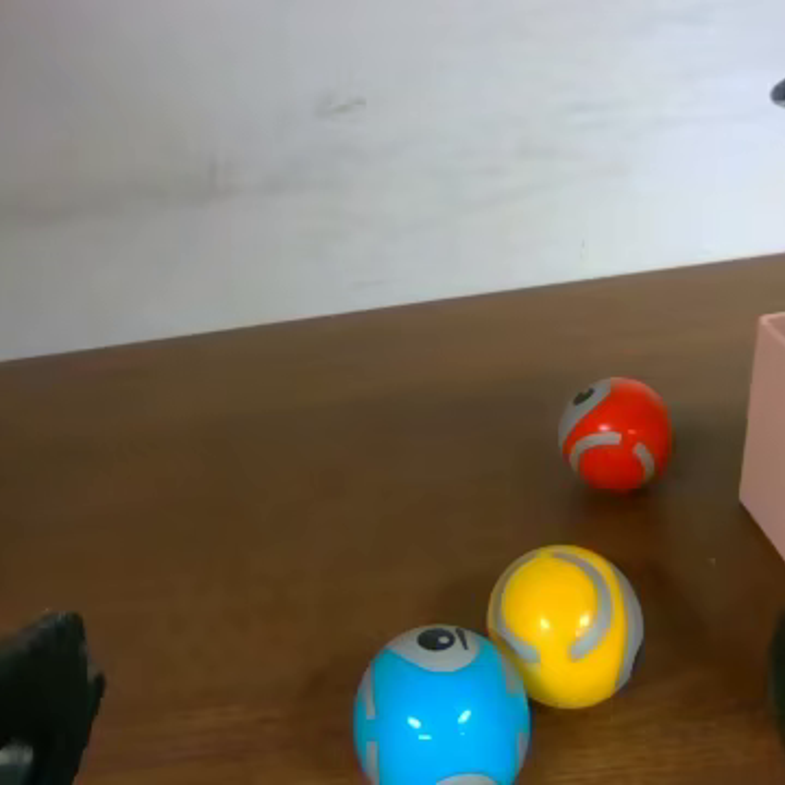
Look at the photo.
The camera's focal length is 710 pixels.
How far should the yellow ball at (x=563, y=602) move left/right, up/down and forward/back, in the camera's frame, to reach where the red ball at (x=613, y=432) is? Answer in cm. Answer: right by 4.2 centimeters / up by 5.5 centimeters / forward by 9.9 centimeters
If the fingers spread to 10 centimeters, is the red ball at (x=613, y=432) too wide for them? Answer: no
